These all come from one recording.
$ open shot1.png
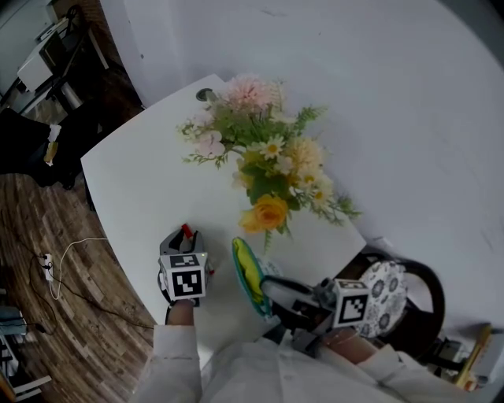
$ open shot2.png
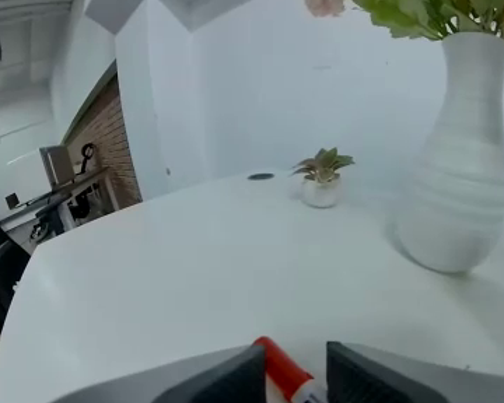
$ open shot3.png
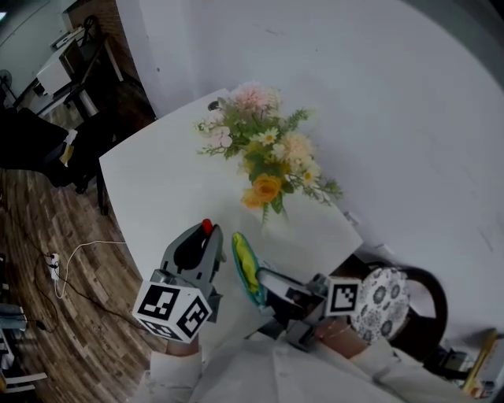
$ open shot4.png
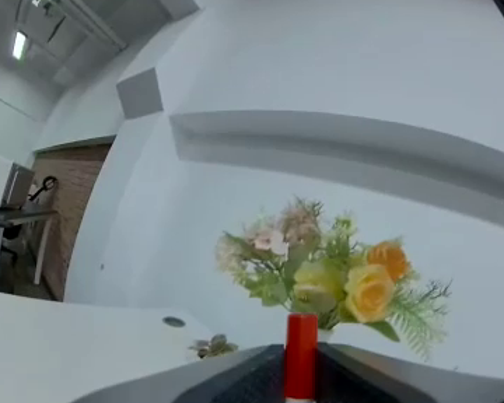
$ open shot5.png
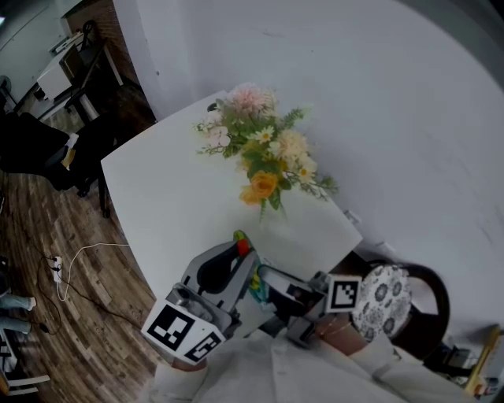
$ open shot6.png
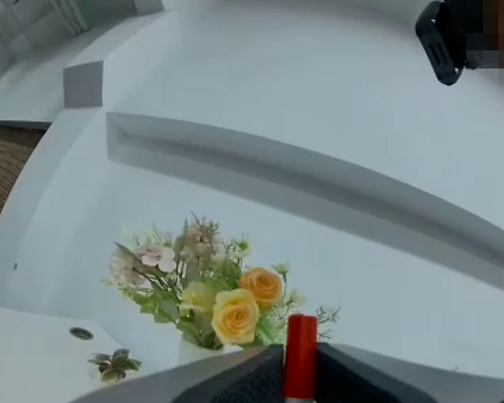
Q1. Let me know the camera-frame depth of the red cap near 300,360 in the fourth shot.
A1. The red cap near 300,360 in the fourth shot is at a depth of 83 mm.

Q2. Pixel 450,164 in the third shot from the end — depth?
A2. The camera depth at pixel 450,164 in the third shot from the end is 504 mm.

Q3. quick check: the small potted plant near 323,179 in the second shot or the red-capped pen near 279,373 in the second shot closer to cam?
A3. Of the small potted plant near 323,179 in the second shot and the red-capped pen near 279,373 in the second shot, the lower depth value goes to the red-capped pen.

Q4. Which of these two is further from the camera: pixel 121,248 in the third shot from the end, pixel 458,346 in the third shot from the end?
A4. Comparing pixel 121,248 in the third shot from the end with pixel 458,346 in the third shot from the end, the object at greater depth is pixel 121,248 in the third shot from the end.

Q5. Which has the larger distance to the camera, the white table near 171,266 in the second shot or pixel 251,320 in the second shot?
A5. When the white table near 171,266 in the second shot and pixel 251,320 in the second shot are compared by camera distance, the farther is the white table near 171,266 in the second shot.

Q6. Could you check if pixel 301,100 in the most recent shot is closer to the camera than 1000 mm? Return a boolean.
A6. True

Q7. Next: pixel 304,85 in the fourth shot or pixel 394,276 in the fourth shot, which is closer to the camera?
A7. For pixel 304,85 in the fourth shot versus pixel 394,276 in the fourth shot, closer to the camera is pixel 394,276 in the fourth shot.

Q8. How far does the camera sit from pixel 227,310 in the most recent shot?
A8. Pixel 227,310 in the most recent shot lies at roughly 153 mm from the camera.

